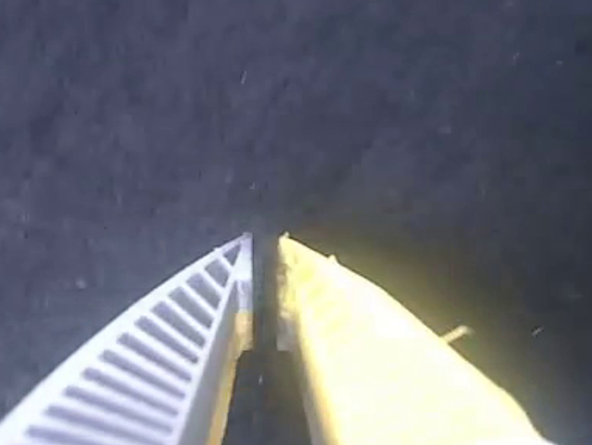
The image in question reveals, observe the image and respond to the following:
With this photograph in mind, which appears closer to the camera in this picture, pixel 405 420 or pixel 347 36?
pixel 405 420

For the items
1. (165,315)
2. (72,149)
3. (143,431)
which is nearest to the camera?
(143,431)

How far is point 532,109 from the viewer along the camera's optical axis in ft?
0.480

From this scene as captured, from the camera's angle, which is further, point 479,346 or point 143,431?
point 479,346

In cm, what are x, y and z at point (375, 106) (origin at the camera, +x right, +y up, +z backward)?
(1.7, 2.4, -14.4)

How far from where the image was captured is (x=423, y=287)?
14.9 centimetres

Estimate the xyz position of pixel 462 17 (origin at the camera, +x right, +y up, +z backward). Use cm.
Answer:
(3.5, 4.3, -14.4)

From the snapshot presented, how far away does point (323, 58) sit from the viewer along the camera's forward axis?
14.3cm

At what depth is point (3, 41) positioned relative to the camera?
0.140 metres

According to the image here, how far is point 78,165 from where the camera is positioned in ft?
0.468

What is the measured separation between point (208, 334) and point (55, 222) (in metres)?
0.053

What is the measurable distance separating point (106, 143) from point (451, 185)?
71 millimetres

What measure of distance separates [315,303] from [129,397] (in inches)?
1.35

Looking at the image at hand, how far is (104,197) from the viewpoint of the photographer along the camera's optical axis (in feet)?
0.471

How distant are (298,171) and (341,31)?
3.0cm

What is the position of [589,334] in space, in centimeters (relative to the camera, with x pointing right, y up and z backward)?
(6.3, -2.4, -15.2)

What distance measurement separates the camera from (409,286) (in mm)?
149

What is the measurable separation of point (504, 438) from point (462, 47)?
8.7 cm

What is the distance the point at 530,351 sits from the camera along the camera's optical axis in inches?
5.97

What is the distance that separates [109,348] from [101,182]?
5.0 centimetres

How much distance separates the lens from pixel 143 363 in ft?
0.327

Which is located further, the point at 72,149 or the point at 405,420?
the point at 72,149

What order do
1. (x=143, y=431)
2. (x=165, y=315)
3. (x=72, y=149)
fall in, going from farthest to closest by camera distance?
(x=72, y=149) > (x=165, y=315) > (x=143, y=431)
